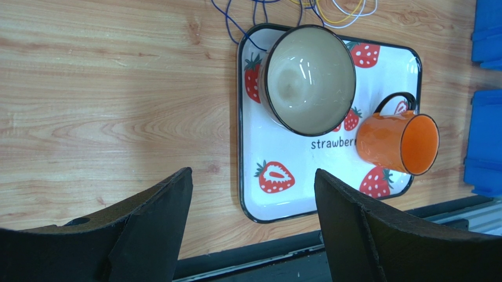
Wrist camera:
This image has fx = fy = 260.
jaws left of the orange mug? Answer yes or no.
=> Yes.
Moving the orange mug toward the tray @ 276,201: up or down, as seen in the picture?
=> Down.
With the gripper not moving, is it right or left that the tray @ 276,201 must go in the image to align with it?
=> Left.
Along the gripper's pointing axis, does a displacement of 6 cm leave the fingertips short of the plane level with the orange mug? Answer yes or no.
=> Yes.
